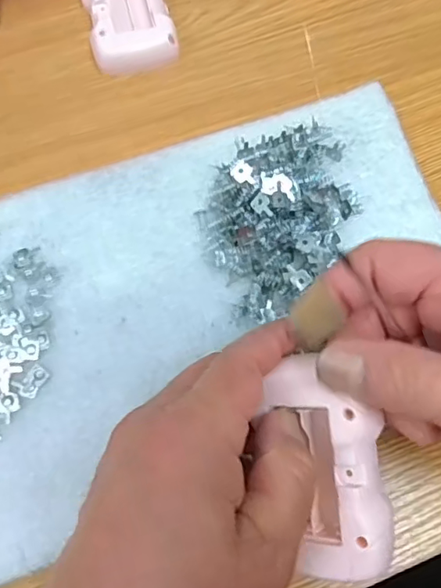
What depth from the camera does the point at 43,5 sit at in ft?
1.186

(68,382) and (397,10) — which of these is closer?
(68,382)

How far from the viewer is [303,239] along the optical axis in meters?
0.283

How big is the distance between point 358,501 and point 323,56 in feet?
0.895

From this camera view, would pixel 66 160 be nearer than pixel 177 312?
No

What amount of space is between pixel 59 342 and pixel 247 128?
16.1 cm

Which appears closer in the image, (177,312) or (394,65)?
(177,312)

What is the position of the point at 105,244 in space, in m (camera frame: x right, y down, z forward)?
(-0.062, -0.027, 0.295)

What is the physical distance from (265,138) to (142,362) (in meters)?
0.143

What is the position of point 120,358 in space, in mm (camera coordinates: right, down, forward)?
(-50, 33, 274)

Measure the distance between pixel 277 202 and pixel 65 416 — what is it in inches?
5.90

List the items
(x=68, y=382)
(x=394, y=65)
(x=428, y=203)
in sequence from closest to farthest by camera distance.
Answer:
(x=68, y=382)
(x=428, y=203)
(x=394, y=65)

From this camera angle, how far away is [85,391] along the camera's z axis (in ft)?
0.875

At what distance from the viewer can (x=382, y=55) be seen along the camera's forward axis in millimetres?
347

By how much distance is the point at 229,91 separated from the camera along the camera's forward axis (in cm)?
33.8

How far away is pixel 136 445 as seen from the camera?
179 mm

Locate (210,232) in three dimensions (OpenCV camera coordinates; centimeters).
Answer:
(-0.5, -3.3, 29.2)

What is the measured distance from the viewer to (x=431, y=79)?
34.4cm

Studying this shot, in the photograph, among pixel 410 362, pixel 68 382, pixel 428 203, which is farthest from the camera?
pixel 428 203

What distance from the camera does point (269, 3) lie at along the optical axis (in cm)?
36.2

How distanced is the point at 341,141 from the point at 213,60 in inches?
3.97

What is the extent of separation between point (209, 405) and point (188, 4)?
0.294 meters

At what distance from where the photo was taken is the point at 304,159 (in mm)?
298
